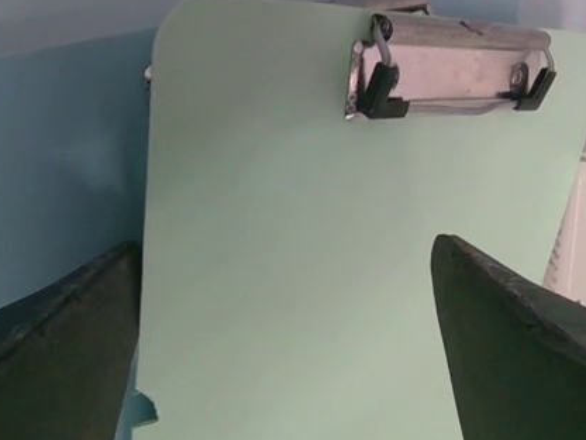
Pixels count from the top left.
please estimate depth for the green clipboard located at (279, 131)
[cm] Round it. 15 centimetres
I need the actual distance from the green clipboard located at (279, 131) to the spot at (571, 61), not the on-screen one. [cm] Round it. 14 centimetres
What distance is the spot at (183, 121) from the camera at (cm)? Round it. 13 centimetres
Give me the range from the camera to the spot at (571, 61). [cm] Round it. 23 centimetres
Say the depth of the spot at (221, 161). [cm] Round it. 15 centimetres
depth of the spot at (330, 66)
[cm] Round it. 15 centimetres
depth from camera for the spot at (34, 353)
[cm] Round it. 9 centimetres
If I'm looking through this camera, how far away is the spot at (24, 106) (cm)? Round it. 13 centimetres
